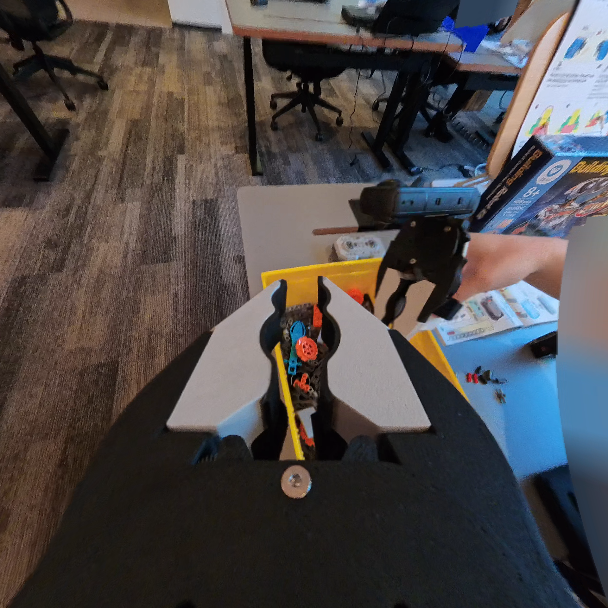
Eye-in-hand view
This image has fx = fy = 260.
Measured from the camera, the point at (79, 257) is 1.29 m away.
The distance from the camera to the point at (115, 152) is 1.76 m.
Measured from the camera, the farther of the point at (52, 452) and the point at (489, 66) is the point at (489, 66).
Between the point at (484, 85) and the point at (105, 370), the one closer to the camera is the point at (105, 370).
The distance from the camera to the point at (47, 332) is 1.08 m.
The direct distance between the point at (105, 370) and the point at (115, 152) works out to 1.58 m.
